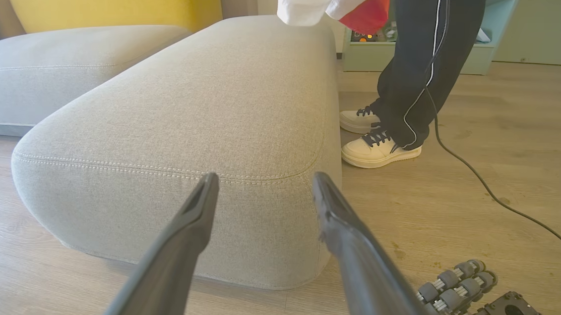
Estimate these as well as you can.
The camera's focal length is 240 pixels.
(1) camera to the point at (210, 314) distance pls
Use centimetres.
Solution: Roughly 48.7cm
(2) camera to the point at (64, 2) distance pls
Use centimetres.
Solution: Roughly 104.4cm
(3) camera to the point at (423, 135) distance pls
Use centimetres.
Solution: Roughly 75.8cm
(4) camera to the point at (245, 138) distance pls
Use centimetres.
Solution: Roughly 33.3cm
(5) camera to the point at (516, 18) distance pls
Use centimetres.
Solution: Roughly 144.4cm
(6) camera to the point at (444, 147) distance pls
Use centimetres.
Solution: Roughly 89.5cm
